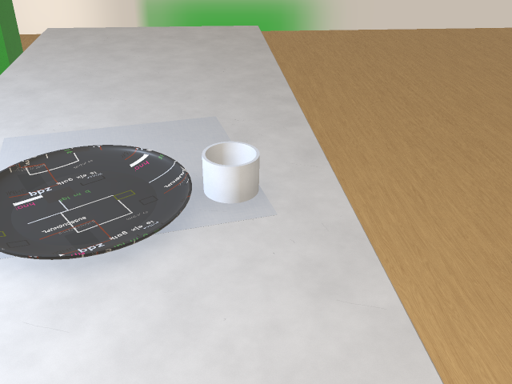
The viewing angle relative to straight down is 60°.
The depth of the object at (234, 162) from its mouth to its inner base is 49 mm.
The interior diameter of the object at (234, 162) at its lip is 67 mm.
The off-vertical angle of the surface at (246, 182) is 0°.
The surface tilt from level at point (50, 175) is 13°.
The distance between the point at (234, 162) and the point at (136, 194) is 140 mm.
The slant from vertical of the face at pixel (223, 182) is 0°.
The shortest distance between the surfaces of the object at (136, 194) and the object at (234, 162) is 16 mm.
